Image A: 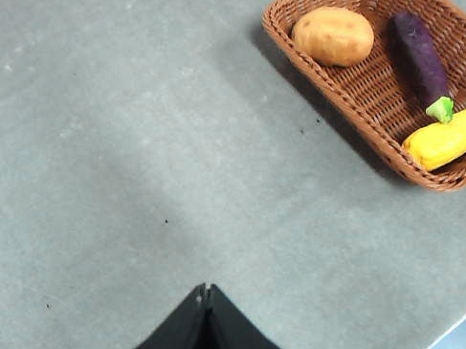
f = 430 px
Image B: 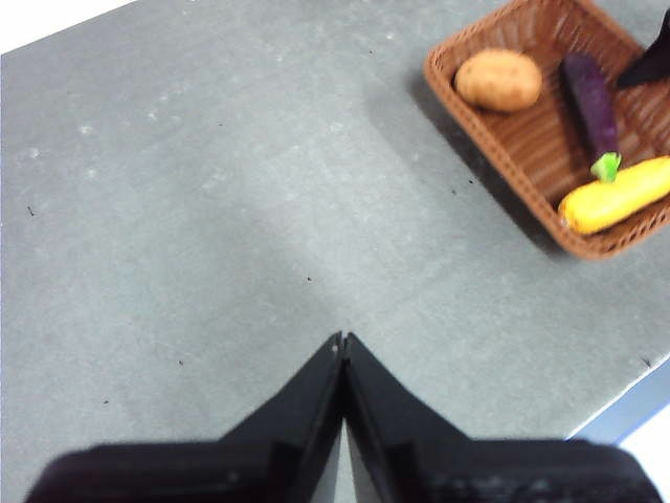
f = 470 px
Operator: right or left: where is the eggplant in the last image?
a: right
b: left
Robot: a
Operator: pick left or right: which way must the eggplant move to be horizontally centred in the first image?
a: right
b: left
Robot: b
